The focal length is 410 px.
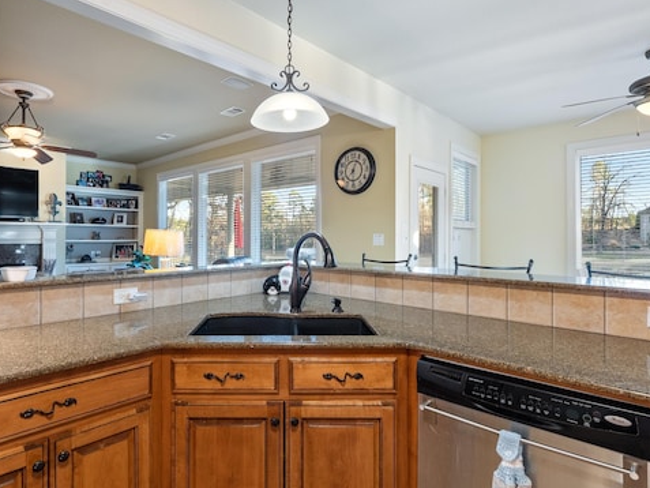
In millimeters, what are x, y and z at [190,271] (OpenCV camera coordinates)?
(-709, 145, 2093)

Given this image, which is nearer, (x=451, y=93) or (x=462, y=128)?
(x=451, y=93)

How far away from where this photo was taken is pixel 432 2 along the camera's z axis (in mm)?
2491

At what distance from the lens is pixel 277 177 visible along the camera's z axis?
4898 mm

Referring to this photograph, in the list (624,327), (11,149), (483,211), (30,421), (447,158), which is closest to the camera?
(30,421)

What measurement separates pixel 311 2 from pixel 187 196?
4.38 m

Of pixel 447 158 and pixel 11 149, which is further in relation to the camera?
pixel 447 158

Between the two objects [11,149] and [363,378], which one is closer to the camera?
[363,378]

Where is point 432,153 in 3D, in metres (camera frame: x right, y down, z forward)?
(1.14, -0.98, 4.56)

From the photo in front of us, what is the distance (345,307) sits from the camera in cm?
210

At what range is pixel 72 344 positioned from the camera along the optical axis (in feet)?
4.29

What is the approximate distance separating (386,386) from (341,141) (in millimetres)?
3146

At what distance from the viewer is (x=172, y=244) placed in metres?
2.87

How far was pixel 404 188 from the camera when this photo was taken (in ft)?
13.2

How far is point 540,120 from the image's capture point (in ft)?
16.5

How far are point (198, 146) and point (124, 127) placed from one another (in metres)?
1.19

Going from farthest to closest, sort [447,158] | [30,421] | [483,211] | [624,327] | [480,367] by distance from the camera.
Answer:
[483,211] → [447,158] → [624,327] → [480,367] → [30,421]

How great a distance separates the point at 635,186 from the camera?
474 cm

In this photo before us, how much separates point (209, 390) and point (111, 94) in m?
3.30

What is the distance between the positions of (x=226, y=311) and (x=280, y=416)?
24.1 inches

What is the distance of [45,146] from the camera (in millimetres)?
3553

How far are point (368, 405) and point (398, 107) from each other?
10.3ft

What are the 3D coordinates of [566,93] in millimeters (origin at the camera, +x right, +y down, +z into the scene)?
(2258, -1429, 4098)
